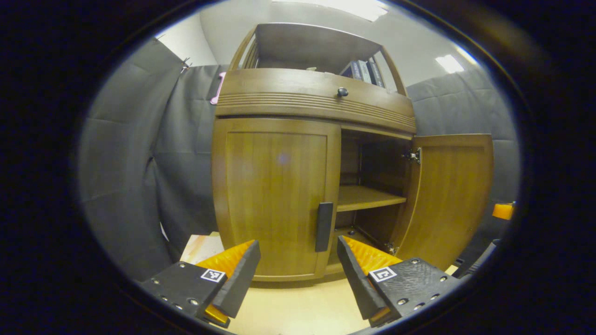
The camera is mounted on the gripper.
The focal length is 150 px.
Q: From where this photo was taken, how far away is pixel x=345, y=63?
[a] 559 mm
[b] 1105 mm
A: [a] 559 mm
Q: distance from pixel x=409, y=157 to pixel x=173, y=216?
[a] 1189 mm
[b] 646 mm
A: [a] 1189 mm
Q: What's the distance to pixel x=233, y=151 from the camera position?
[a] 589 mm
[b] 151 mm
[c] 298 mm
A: [c] 298 mm
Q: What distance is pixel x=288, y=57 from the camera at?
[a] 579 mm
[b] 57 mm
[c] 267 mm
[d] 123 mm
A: [a] 579 mm
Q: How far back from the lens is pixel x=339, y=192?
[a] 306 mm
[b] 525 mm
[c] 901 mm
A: [b] 525 mm
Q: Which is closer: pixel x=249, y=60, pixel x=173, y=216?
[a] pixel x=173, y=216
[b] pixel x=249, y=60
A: [b] pixel x=249, y=60
